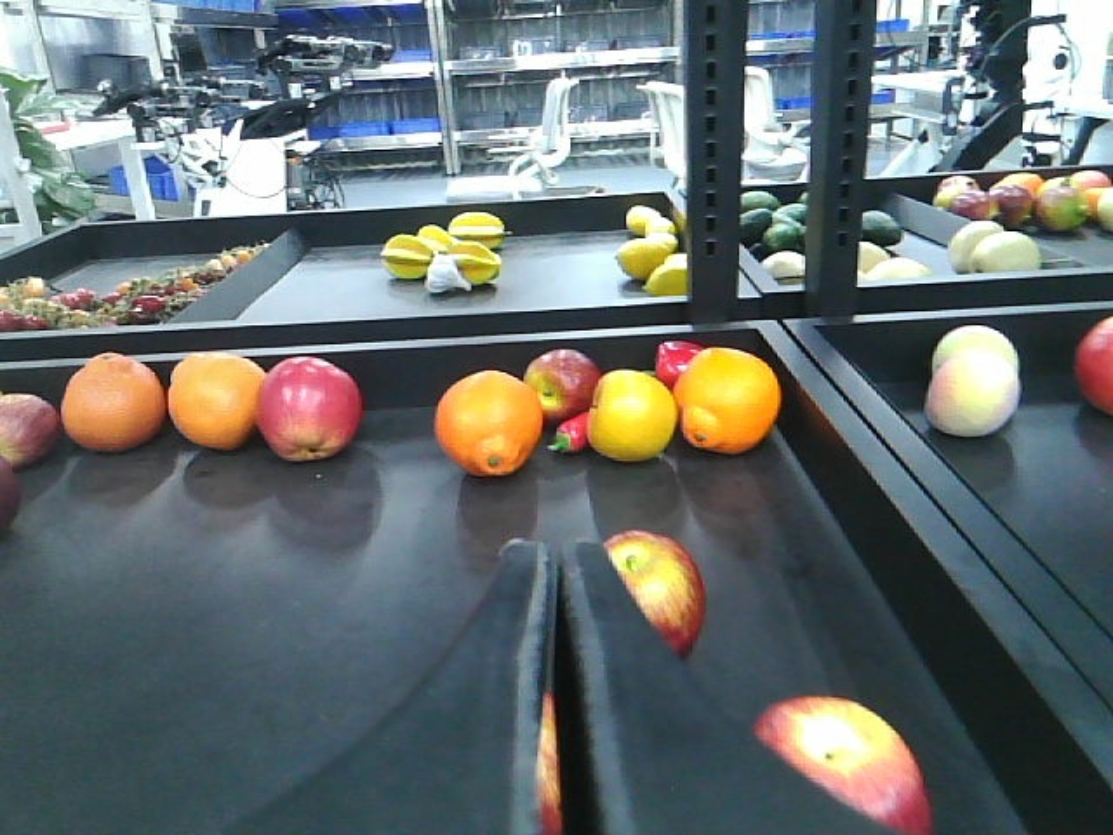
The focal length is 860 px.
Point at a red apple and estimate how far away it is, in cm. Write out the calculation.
Pixel: (310, 400)
Edge pixels: (258, 408), (362, 408)
Size in pixels = 362 - 258 = 104 px
True size: about 9.3 cm
Distance from the camera = focal length * true size / size in pixels = 860 * 9.3 / 104 = 76.9 cm
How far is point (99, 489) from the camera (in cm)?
78.9
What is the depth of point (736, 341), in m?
0.892
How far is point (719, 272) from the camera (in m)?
0.904
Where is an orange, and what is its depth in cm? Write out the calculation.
Pixel: (214, 383)
Edge pixels: (204, 445), (222, 353)
Size in pixels = sqrt((222 - 204)^2 + (445 - 353)^2) = 94 px
True size: about 9.1 cm
Distance from the camera = focal length * true size / size in pixels = 860 * 9.1 / 94 = 83.3 cm
